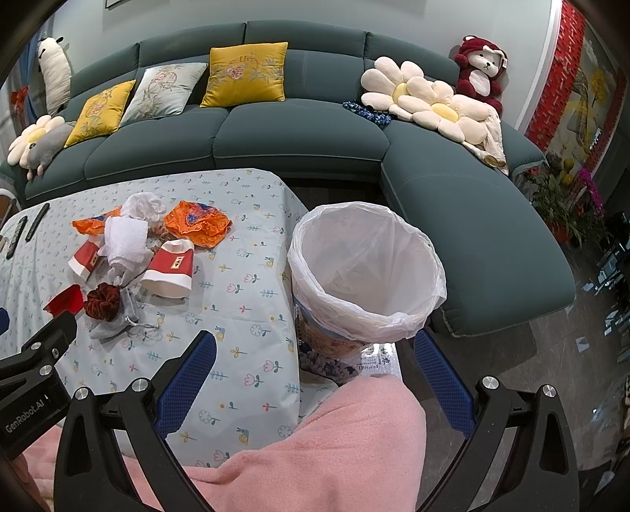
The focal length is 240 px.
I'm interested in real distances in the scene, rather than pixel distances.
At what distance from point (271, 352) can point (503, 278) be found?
1.938 feet

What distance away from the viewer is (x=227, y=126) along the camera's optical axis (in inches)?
32.48

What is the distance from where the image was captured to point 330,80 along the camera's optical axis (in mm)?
1067

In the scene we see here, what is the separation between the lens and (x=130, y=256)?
11.67 inches

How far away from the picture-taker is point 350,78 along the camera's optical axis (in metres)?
1.08

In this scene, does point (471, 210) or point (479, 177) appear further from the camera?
point (479, 177)

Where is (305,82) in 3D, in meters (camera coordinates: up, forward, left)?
(0.988, 1.052, 0.059)

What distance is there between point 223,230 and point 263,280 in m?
0.12

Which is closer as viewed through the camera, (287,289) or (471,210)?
(287,289)

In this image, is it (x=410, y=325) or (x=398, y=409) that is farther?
(x=410, y=325)

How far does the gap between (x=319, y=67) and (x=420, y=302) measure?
1337mm

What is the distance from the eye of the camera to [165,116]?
843mm

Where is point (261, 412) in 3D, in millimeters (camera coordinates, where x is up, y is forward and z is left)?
(-173, 244, 65)

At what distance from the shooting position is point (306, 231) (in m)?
0.39

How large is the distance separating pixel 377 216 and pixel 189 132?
33.00 inches

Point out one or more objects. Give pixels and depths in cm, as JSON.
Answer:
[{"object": "litter", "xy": [130, 244], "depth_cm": 30.0}, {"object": "bin", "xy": [367, 272], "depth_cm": 55.5}]

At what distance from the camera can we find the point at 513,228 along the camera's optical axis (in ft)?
2.01

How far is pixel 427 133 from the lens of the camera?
964 millimetres
